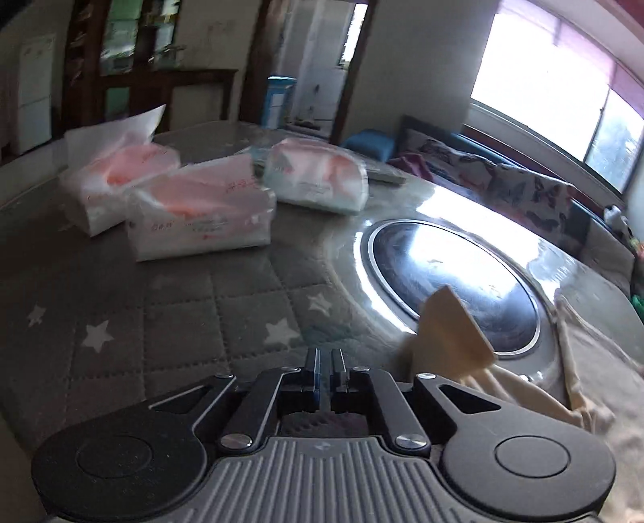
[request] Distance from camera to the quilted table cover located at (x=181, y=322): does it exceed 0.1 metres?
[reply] Yes.
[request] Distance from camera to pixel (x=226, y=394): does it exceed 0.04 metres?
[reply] Yes.
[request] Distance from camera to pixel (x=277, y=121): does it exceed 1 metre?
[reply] Yes.
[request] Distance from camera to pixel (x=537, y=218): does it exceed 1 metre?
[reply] Yes.
